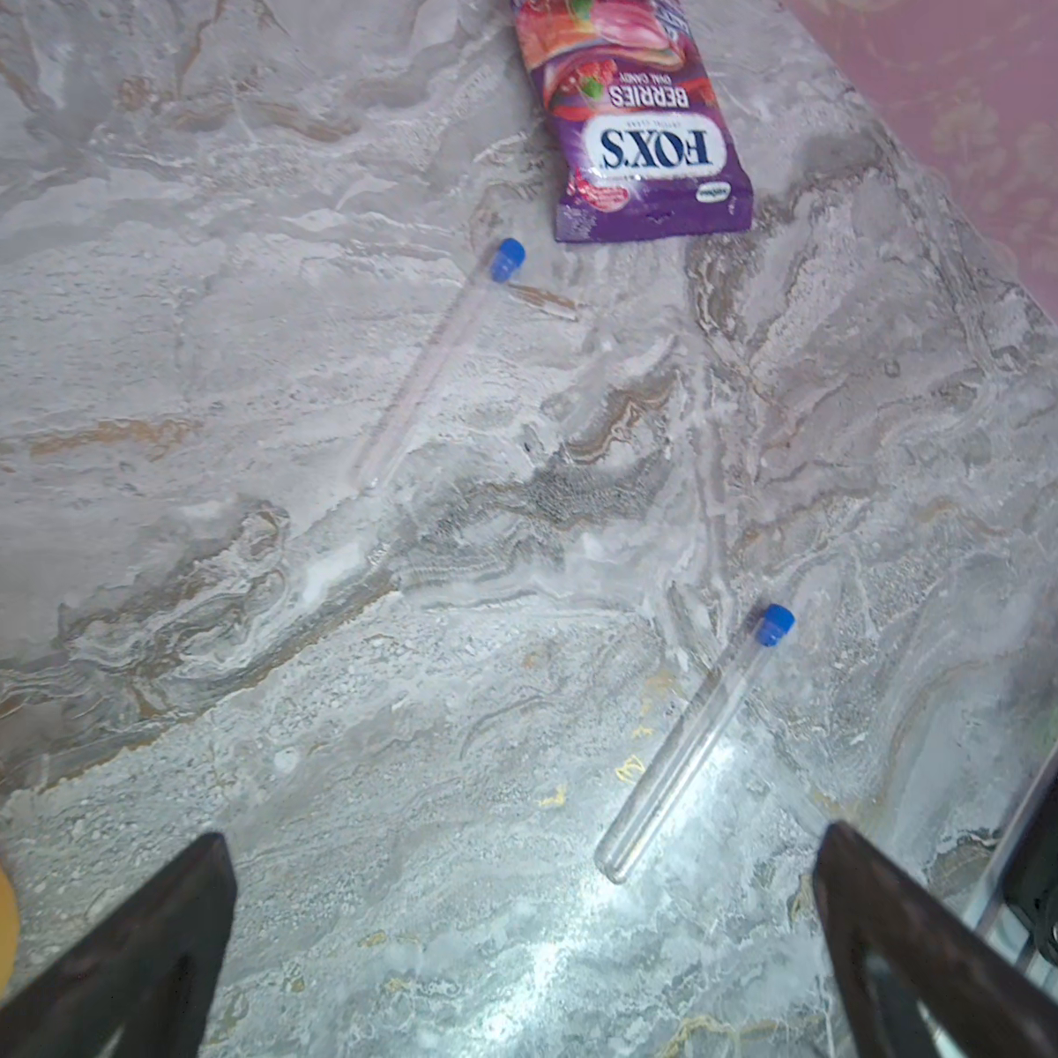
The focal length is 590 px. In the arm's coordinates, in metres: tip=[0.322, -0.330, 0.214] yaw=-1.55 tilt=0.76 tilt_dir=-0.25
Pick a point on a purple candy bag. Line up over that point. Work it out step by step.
Purple candy bag: at (641, 137)
Where the gripper would land: (425, 743)
Gap right in the image ~ 0.109 m
Gap up in the image ~ 0.318 m
Image right, in the arm's axes = (cos(yaw), sin(yaw)) = (cos(-1.55), sin(-1.55)) = (0.021, -1.000)
Image up, in the arm's axes = (-sin(yaw), cos(yaw)) = (1.000, 0.021)
Move = gap right * image right + gap up * image up = 0.109 * (0.021, -1.000) + 0.318 * (1.000, 0.021) = (0.320, -0.102) m
Goal = tip + move = (0.322, -0.330) + (0.320, -0.102) = (0.642, -0.432) m
Distance to move = sqrt(0.320**2 + (-0.102)**2) = 0.336 m
Lined up to begin with (within 0.02 m)? 0.336 >= 0.02, so no
